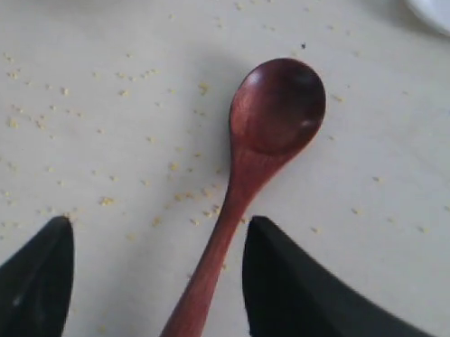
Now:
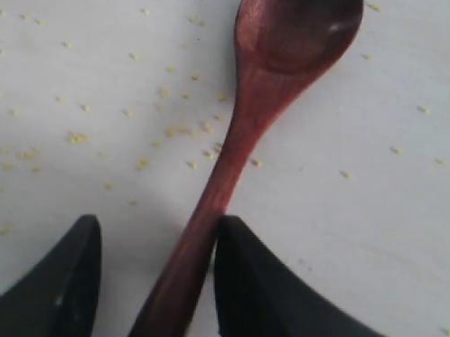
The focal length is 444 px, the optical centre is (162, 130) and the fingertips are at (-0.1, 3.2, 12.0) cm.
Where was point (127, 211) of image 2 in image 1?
[145, 258]
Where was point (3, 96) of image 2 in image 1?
[53, 170]
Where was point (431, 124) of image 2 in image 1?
[383, 190]
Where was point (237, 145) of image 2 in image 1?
[232, 208]
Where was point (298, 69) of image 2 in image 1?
[278, 150]
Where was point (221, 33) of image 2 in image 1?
[218, 121]
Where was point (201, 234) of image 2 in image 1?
[205, 279]
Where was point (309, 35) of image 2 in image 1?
[286, 126]
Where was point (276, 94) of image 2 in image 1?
[261, 170]
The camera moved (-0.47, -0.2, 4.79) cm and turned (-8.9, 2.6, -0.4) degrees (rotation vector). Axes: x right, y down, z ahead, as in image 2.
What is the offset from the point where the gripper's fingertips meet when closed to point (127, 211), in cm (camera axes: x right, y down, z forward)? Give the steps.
Same point in image 1: (145, 258)
Lens distortion: small
Without the rotation = (145, 258) rotated by (8.9, -2.6, 0.4) degrees = (125, 186)
Parallax in y = 186 − 211 = -25 px
Pixels from centre = 186 − 130 = 56 px
Depth = (focal length × move down − pixels from centre × move ahead) ÷ parallax = (444 × (-0.2) − 56 × 4.79) ÷ (-25) = (-88.8 − 268.24) ÷ (-25) = -357.04 ÷ (-25) = 14.3 cm
Right of the camera = (x − centre x) × depth ÷ focal length = (127 − 162) × 14.3 ÷ 444 = -1.1 cm
Down from the camera = (y − centre y) × depth ÷ focal length = (211 − 130) × 14.3 ÷ 444 = 2.6 cm
From the fingertips = (right, down, depth) − fingertips = (-1.1, 2.6, 14.3) − (-0.1, 3.2, 12.0) = (-1.0, -0.6, 2.3) cm
Would closing now pinch that exact spot? no
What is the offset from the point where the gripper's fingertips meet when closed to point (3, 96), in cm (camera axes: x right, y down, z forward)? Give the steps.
Same point in image 1: (53, 170)
Lens distortion: small
Without the rotation = (53, 170) rotated by (8.9, -2.6, 0.4) degrees = (32, 100)
Parallax in x = 32 − 3 = 29 px
Pixels from centre = 32 − 162 = -130 px
Depth = (focal length × move right − pixels from centre × move ahead) ÷ parallax = (444 × (-0.47) − (-130) × 4.79) ÷ 29 = (-208.68 − (-622.7)) ÷ 29 = 414.02 ÷ 29 = 14.3 cm
Right of the camera = (x − centre x) × depth ÷ focal length = (3 − 162) × 14.3 ÷ 444 = -5.1 cm
Down from the camera = (y − centre y) × depth ÷ focal length = (96 − 130) × 14.3 ÷ 444 = -1.1 cm
From the fingertips = (right, down, depth) − fingertips = (-5.1, -1.1, 14.3) − (-0.1, 3.2, 12.0) = (-5.0, -4.3, 2.3) cm
Would closing now pinch that exact spot? no
